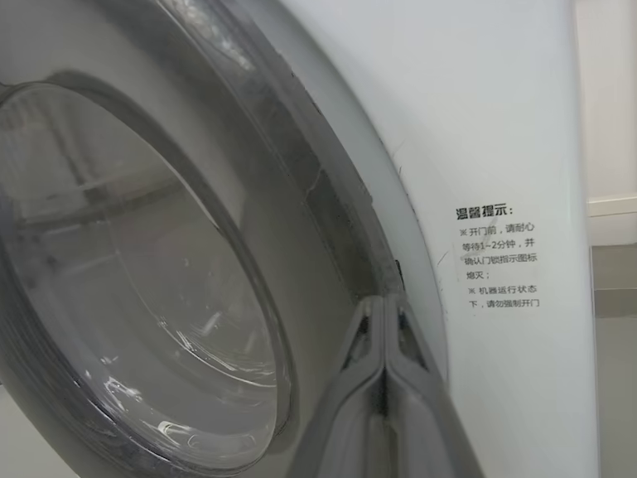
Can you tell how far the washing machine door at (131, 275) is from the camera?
It's 38.0 cm away.
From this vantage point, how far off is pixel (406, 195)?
Depth: 16.7 cm.
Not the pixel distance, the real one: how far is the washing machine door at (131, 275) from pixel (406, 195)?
29.6 cm
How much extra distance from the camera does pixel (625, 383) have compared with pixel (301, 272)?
50.2 cm, approximately.
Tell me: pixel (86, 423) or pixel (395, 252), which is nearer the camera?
The closer one is pixel (395, 252).
